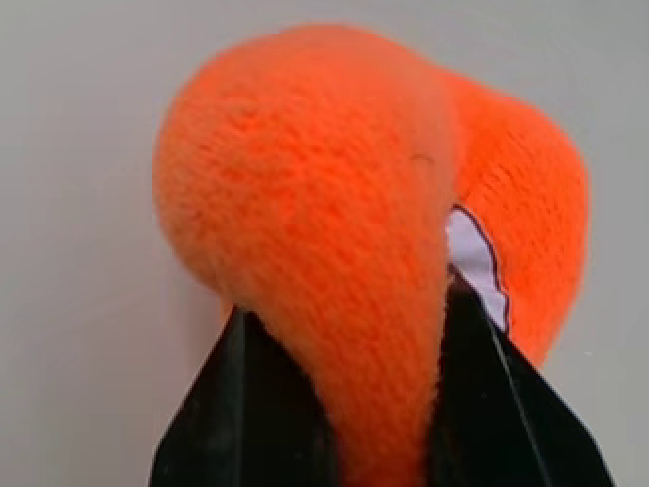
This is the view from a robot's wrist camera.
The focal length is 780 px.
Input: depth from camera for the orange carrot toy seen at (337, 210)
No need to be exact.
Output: About 0.07m.
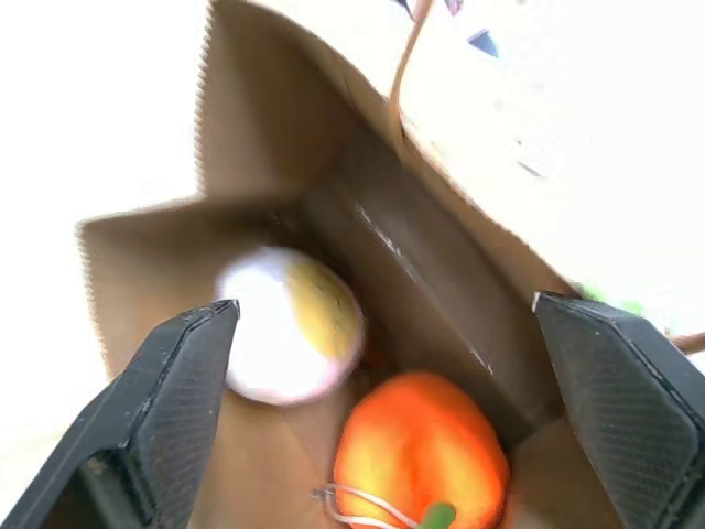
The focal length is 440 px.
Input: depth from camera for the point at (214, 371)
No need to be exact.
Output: About 0.09m.
